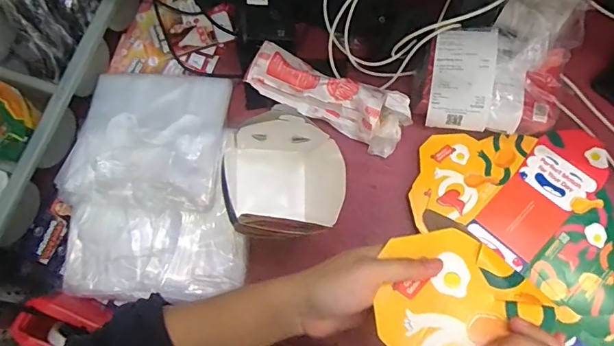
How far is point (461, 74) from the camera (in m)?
0.576
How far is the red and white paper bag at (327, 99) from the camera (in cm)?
62.6
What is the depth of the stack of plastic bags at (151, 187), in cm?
62.2
